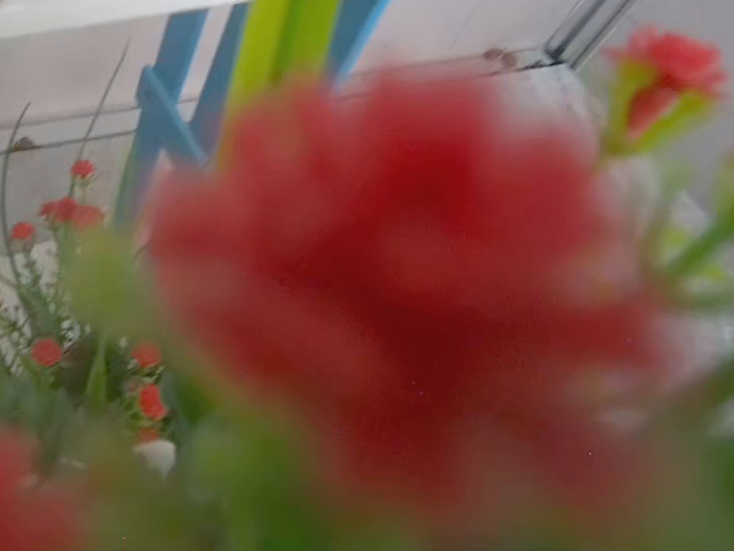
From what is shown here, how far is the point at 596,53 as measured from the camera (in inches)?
30.46

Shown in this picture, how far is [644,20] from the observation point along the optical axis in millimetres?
759

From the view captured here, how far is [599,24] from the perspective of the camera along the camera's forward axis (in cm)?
75.8

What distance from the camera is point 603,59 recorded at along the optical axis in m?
0.770

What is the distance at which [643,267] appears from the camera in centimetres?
7.5
